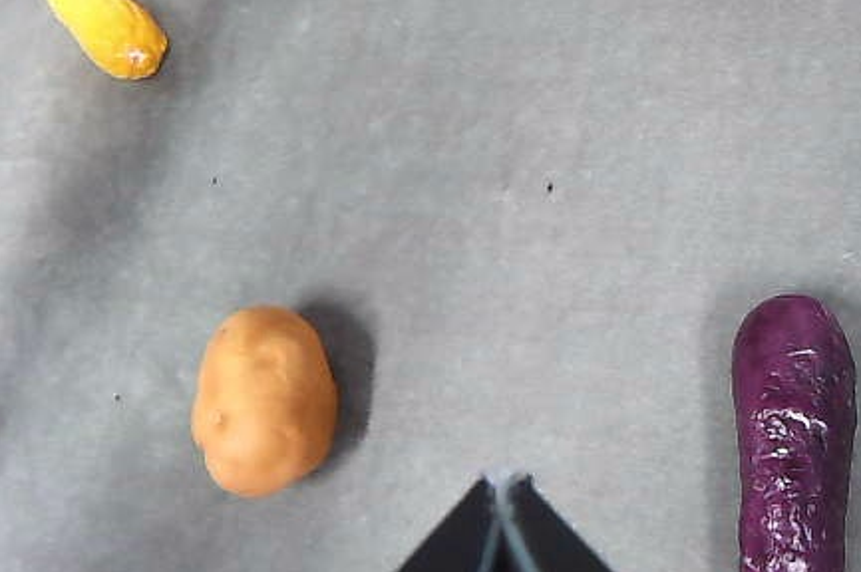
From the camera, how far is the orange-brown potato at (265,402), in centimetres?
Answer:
39.9 centimetres from the camera.
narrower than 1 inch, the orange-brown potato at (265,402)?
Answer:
no
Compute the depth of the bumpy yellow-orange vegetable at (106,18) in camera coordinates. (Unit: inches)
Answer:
It's roughly 21.6 inches from the lens.
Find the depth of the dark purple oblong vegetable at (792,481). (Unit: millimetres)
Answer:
310 millimetres, roughly.
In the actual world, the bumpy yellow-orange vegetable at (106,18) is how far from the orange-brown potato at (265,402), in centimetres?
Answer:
Straight line: 30.1 centimetres.
